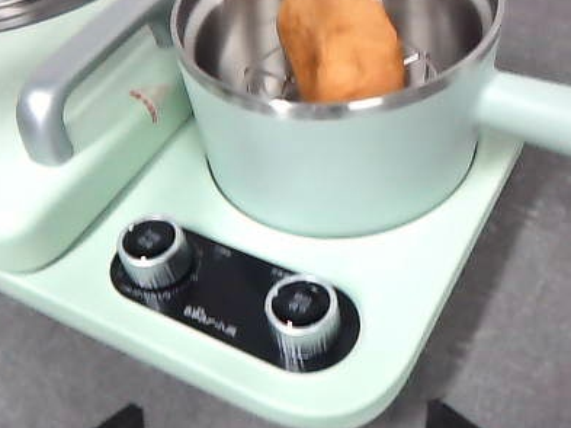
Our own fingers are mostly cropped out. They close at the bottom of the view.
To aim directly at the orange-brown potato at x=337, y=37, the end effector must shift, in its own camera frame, up.
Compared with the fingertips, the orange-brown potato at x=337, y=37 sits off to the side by 26mm right.
